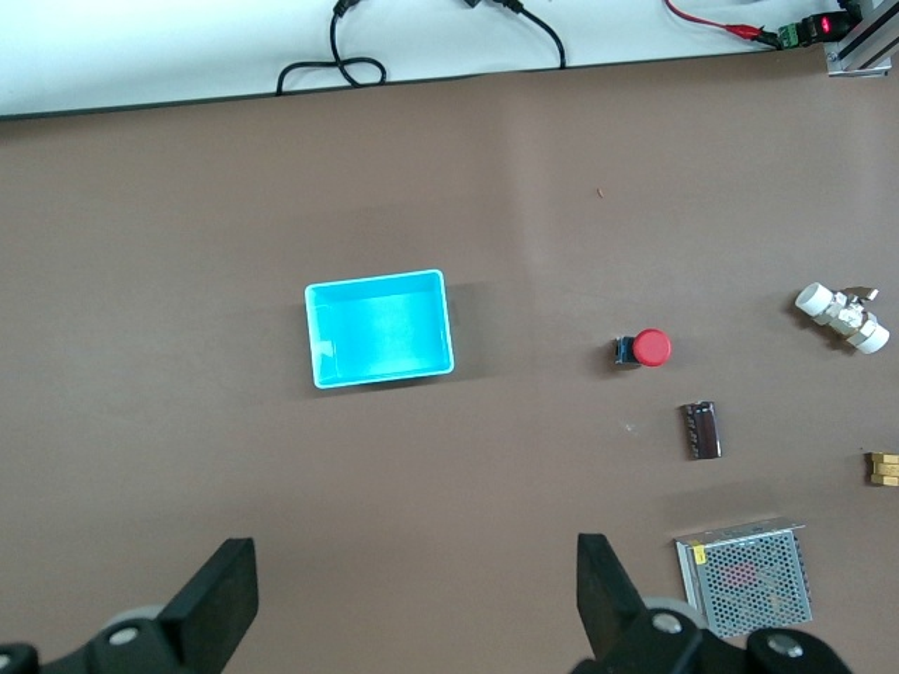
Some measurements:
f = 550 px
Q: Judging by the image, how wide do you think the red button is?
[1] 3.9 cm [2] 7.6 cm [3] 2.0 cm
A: [1]
